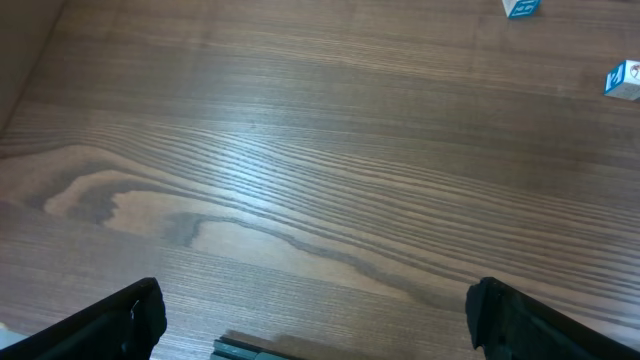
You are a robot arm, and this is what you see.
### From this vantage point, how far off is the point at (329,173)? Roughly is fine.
approx. 16 in

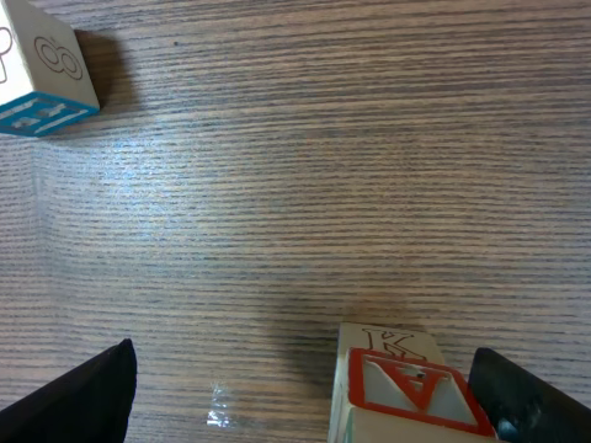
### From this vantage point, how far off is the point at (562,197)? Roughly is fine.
approx. 5 in

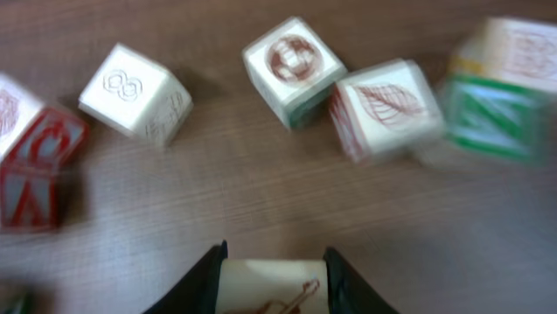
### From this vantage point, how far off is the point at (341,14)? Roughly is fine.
approx. 6 in

